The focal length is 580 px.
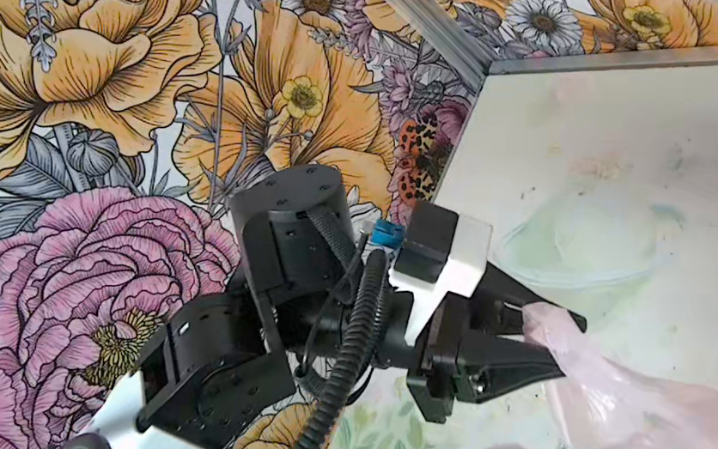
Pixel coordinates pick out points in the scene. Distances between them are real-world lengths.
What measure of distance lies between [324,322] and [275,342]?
0.101 ft

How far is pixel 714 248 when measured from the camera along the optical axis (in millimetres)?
552

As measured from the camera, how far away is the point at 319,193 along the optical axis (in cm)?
37.5

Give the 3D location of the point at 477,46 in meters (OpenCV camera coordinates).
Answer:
(0.214, -0.293, 0.982)

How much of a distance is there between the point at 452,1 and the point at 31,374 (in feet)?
2.37

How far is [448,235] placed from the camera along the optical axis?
0.31m

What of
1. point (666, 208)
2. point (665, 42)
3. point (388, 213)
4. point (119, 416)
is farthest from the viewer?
point (388, 213)

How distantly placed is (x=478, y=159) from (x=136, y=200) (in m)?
0.48

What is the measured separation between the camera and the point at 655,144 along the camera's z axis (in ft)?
2.15

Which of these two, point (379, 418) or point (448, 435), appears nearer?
point (448, 435)

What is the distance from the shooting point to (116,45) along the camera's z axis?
0.74 meters

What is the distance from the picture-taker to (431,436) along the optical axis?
75.5 centimetres

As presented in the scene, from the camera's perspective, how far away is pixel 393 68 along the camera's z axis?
3.089 ft

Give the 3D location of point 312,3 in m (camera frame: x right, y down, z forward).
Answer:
(-0.061, -0.303, 0.854)

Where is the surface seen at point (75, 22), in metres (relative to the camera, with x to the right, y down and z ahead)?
(-0.308, -0.217, 0.717)

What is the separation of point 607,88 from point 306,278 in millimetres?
577

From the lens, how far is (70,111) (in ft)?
2.39

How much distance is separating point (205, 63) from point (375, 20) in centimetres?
27.3

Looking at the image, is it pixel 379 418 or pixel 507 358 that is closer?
pixel 507 358

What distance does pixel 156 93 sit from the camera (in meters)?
0.77

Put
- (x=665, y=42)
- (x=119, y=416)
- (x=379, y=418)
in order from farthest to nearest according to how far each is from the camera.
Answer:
(x=379, y=418), (x=665, y=42), (x=119, y=416)

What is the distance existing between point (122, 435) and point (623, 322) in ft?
1.58
